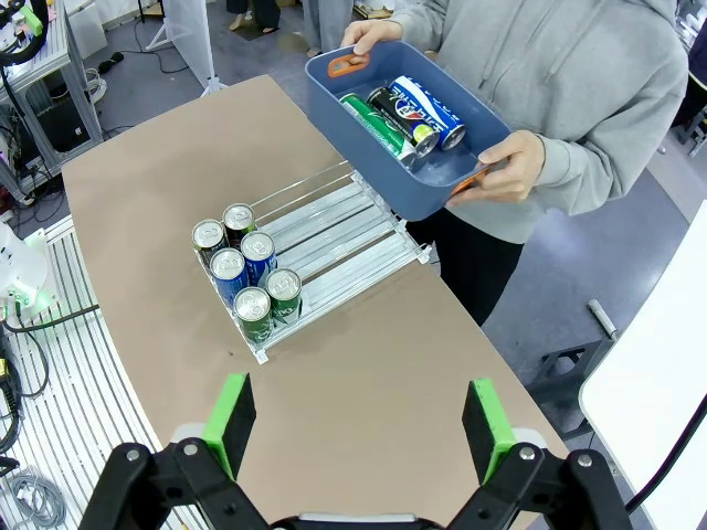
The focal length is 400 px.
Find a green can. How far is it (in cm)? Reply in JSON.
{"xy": [283, 284], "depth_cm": 56.5}
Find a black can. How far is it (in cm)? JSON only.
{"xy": [391, 105], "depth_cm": 54.1}
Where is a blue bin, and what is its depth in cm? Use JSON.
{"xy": [418, 192], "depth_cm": 47.2}
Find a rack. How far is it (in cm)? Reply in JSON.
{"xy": [337, 234], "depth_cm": 76.8}
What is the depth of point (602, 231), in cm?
208.9
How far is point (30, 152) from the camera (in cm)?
146.0
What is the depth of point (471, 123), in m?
0.560
